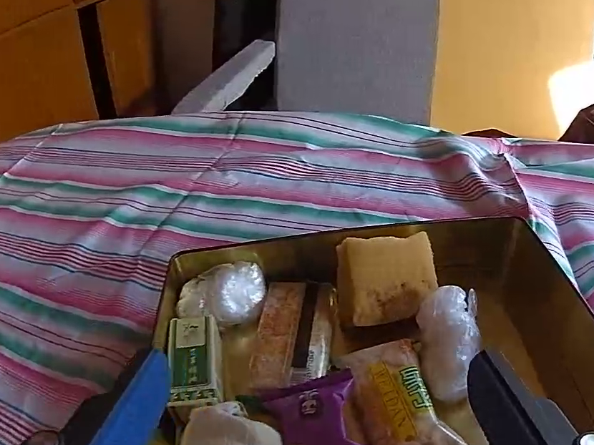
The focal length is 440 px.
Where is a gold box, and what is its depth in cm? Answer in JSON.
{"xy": [571, 303], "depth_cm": 26.5}
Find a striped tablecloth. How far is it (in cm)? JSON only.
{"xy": [49, 232], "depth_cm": 41.6}
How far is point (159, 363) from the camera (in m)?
0.106
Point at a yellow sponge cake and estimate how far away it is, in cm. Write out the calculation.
Location: (385, 278)
Endpoints: (336, 286), (436, 277)
Size in the image = √((436 − 336)² + (286 − 277)²) = 100 px
Real size ≈ 7.3 cm
Distance = focal length × real size ÷ size in the image = 440 × 7.3 ÷ 100 = 32.1 cm
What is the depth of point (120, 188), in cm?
47.4
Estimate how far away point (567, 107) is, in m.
0.890
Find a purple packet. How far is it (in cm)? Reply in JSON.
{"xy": [317, 421], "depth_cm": 22.1}
